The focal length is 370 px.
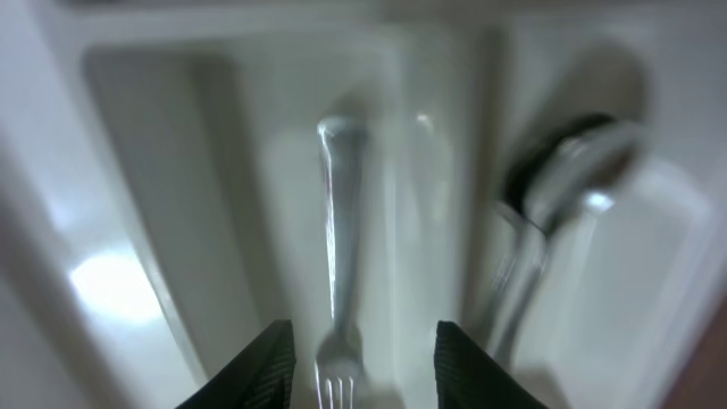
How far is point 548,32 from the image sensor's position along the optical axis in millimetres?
137

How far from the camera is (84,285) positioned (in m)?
0.171

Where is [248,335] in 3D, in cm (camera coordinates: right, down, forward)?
(-5.9, 7.0, 19.4)

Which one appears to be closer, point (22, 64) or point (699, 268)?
point (22, 64)

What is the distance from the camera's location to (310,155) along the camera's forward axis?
154mm

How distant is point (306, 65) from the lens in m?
0.136

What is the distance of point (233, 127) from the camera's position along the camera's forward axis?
14.5 cm

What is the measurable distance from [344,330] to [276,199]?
84 mm

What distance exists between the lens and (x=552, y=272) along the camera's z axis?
0.195 metres

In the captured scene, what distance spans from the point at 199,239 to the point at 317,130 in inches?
2.85

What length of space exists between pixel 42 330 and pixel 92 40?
0.471ft

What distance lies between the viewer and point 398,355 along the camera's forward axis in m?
0.211

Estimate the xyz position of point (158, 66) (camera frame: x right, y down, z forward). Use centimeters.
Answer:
(-7.2, -4.9, 13.1)

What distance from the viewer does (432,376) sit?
0.224 meters

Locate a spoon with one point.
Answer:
(574, 170)

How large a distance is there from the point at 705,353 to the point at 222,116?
33.6 centimetres

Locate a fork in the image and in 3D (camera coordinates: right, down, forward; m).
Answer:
[339, 227], at (-0.010, 0.011, 0.171)

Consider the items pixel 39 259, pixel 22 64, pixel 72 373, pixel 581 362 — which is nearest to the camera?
pixel 22 64

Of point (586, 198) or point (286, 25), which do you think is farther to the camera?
point (586, 198)
